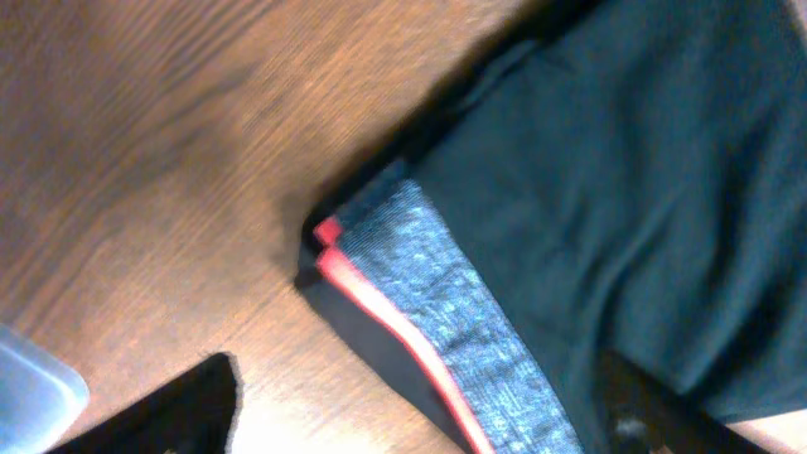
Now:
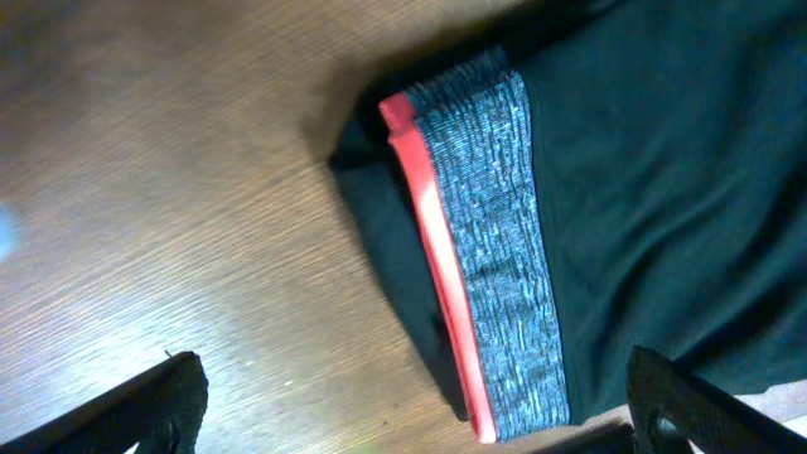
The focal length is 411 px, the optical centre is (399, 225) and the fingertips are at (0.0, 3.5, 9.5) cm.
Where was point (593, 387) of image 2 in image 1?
[606, 434]
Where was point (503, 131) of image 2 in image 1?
[416, 229]
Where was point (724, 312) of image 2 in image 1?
[717, 333]
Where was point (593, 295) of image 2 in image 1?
[570, 343]
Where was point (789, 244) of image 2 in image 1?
[752, 252]
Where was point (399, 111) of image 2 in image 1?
[329, 233]
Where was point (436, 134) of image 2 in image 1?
[354, 250]
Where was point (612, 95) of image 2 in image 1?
[510, 166]
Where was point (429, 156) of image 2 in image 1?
[355, 268]
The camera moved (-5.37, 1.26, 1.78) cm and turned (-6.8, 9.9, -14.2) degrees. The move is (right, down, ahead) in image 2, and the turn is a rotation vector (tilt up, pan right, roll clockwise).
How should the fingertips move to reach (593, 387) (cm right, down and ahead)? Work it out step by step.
In image 1: (606, 434)
Lens distortion: small
Without the rotation = (606, 434) rotated by (6.8, -9.9, 14.2) degrees = (471, 397)
Disparity in x = 471 - 593 = -122 px
Pixels from centre = 471 - 399 = 72 px
Depth = (focal length * move right - pixels from centre * move ahead) / disparity = (411 * (-5.37) - 72 * 1.78) / (-122) = (-2207.07 - 128.16) / (-122) = -2335.23 / (-122) = 19.1 cm
Right of the camera = (x - centre x) * depth / focal length = (593 - 399) * 19.1 / 411 = 9.0 cm
Down from the camera = (y - centre y) * depth / focal length = (387 - 225) * 19.1 / 411 = 7.5 cm
From the fingertips = (right, down, depth) - fingertips = (9.0, 7.5, 19.1) - (0.0, 3.5, 9.5) = (9.0, 4.0, 9.6) cm
Would the fingertips close on that exact spot? no
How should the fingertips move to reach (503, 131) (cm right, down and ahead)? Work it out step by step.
In image 1: (416, 229)
Lens distortion: small
Without the rotation = (416, 229) rotated by (6.8, -9.9, 14.2) degrees = (350, 176)
Disparity in x = 350 - 503 = -153 px
Pixels from centre = 350 - 399 = -49 px
Depth = (focal length * move right - pixels from centre * move ahead) / disparity = (411 * (-5.37) - (-49) * 1.78) / (-153) = (-2207.07 - (-87.22)) / (-153) = -2119.85 / (-153) = 13.9 cm
Right of the camera = (x - centre x) * depth / focal length = (503 - 399) * 13.9 / 411 = 3.5 cm
Down from the camera = (y - centre y) * depth / focal length = (131 - 225) * 13.9 / 411 = -3.2 cm
From the fingertips = (right, down, depth) - fingertips = (3.5, -3.2, 13.9) - (0.0, 3.5, 9.5) = (3.5, -6.7, 4.4) cm
Would the fingertips close on that exact spot? no
